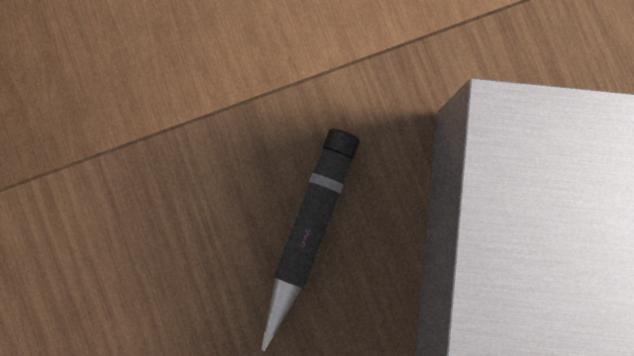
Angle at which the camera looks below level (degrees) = 85
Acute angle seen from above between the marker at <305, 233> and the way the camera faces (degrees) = 24
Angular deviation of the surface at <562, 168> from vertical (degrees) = 90
